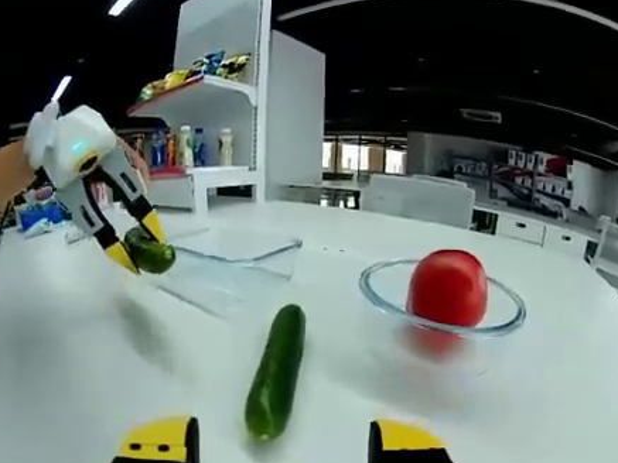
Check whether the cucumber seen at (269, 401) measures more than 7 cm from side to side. No
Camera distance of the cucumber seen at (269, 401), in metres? 0.177 m
